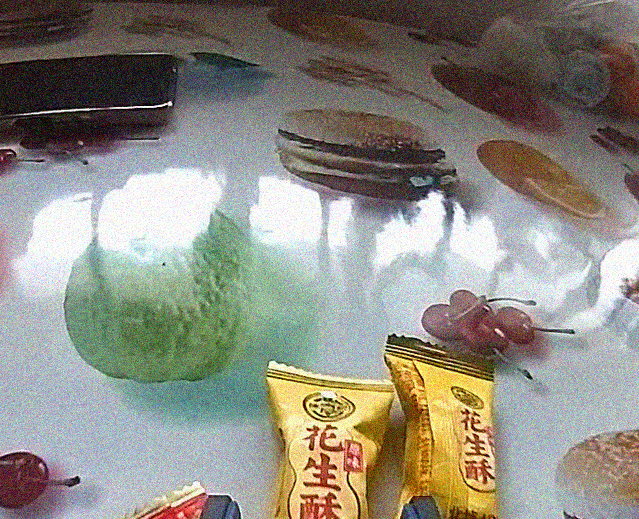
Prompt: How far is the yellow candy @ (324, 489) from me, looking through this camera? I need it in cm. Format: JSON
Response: {"result_cm": 13.2}

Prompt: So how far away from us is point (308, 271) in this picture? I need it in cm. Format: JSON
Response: {"result_cm": 21.4}

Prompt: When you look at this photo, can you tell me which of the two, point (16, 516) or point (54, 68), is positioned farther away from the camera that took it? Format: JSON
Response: {"result": "point (54, 68)"}

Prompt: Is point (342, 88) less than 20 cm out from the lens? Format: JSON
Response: {"result": false}

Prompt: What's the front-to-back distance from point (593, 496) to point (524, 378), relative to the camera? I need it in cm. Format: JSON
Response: {"result_cm": 3.2}

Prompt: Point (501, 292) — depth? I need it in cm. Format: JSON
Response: {"result_cm": 22.8}

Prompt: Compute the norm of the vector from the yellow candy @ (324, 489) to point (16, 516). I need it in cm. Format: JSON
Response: {"result_cm": 8.5}

